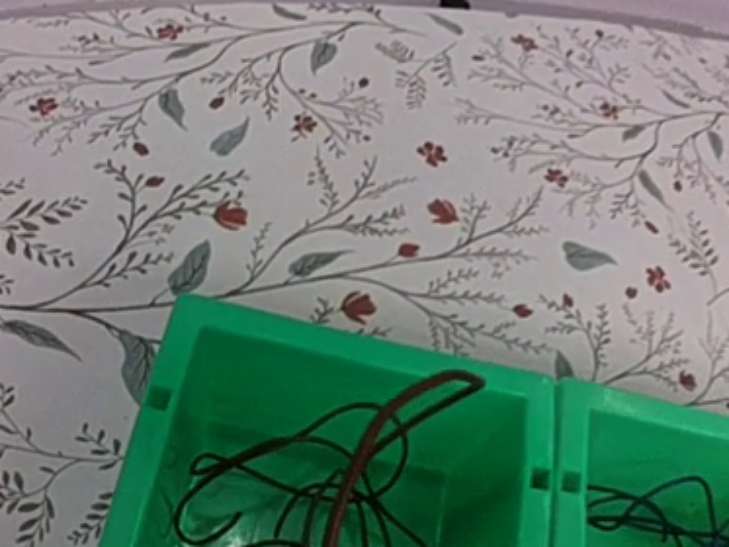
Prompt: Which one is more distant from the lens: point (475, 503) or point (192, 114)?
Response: Farther: point (192, 114)

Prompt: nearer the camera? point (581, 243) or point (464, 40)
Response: That's point (581, 243).

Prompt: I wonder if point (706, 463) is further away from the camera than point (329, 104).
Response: nope

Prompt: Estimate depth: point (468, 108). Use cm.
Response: That's 38.4 centimetres.

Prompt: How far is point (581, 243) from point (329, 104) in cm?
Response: roughly 15.7 centimetres

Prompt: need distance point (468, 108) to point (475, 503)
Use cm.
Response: I'd say 24.5 centimetres.

